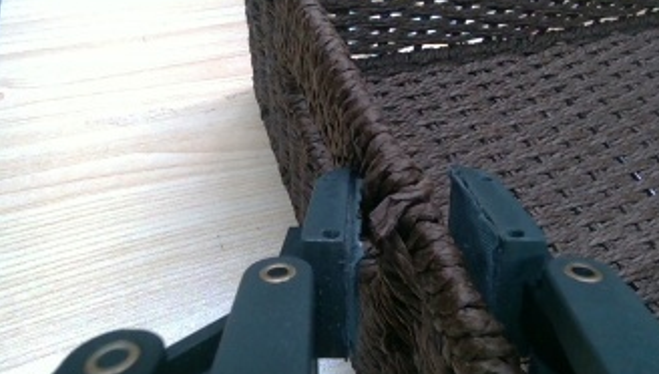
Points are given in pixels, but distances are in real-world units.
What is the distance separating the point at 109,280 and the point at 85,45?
0.171 m

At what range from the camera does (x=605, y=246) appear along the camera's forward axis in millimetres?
197

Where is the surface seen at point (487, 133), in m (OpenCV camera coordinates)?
(0.088, -0.030, 0.237)

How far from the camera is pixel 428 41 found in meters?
0.265

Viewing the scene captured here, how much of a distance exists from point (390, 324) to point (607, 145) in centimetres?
20.5

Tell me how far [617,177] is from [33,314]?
0.283 metres

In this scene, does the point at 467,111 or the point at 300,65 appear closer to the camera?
the point at 300,65

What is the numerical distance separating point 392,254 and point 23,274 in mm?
187

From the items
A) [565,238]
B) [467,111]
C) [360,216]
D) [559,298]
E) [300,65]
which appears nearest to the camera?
[559,298]

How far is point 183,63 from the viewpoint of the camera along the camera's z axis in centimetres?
28.2

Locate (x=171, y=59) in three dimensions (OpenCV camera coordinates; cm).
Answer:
(-10.0, -8.2, 28.3)

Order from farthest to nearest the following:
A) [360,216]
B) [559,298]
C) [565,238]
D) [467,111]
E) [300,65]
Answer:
1. [467,111]
2. [565,238]
3. [300,65]
4. [360,216]
5. [559,298]

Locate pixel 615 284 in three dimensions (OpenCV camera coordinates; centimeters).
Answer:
(4.3, 1.5, 6.3)

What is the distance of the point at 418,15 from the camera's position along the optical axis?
0.824 feet

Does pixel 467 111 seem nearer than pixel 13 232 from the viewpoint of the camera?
No

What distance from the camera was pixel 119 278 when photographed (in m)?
0.199

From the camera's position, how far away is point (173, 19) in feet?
1.011

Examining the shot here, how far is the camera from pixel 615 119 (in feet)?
0.799

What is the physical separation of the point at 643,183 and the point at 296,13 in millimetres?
204

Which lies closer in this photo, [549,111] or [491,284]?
[491,284]

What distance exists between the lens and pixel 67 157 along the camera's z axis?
23.6 centimetres

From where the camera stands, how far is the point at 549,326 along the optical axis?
6.5cm

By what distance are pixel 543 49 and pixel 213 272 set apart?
246mm
